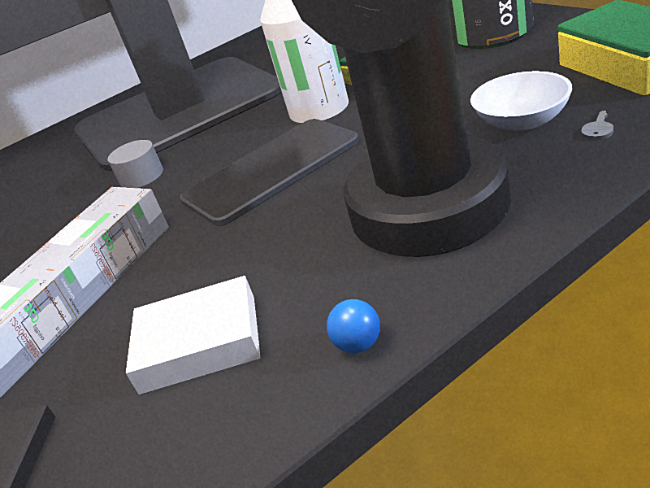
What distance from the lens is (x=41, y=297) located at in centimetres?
46.7

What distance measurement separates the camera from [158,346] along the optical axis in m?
0.415

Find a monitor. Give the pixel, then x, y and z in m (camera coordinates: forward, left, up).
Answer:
(153, 68), at (0.719, 0.182, 0.186)

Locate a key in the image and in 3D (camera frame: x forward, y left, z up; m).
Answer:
(598, 128), at (0.523, -0.211, 0.089)

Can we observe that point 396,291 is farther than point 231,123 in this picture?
No

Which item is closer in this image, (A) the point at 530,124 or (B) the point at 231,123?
(A) the point at 530,124

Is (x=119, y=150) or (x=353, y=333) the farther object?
(x=119, y=150)

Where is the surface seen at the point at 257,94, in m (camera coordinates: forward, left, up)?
(0.737, 0.073, 0.162)

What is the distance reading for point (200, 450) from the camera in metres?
0.368

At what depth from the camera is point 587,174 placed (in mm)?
485

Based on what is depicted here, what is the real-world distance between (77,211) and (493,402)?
3.107 feet

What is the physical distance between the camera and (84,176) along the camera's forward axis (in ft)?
2.304

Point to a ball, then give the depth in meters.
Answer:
[353,326], 0.379 meters

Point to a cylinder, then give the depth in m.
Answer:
(136, 163), 0.636 m

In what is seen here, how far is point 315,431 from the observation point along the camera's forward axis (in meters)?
0.359

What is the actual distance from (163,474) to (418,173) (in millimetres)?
237

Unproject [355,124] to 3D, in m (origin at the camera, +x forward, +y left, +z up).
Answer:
(0.641, -0.029, 0.113)

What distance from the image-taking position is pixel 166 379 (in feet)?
1.349

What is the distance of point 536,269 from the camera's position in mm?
418

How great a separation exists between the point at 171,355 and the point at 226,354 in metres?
0.032

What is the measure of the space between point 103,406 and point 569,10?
625 millimetres
